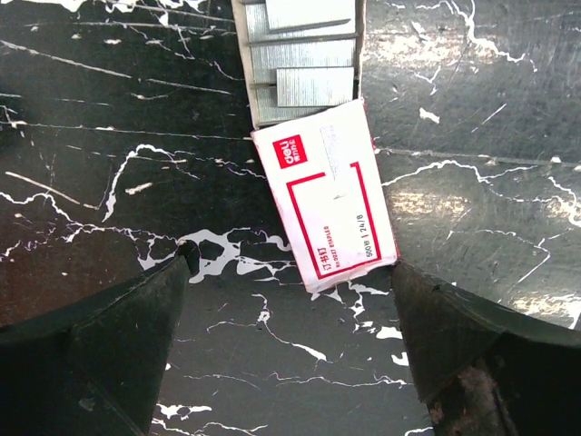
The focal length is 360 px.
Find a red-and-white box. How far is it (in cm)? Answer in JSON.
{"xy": [318, 158], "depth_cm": 12.3}
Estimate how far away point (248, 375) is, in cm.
17.7
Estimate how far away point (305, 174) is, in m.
0.125
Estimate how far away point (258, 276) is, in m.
0.155
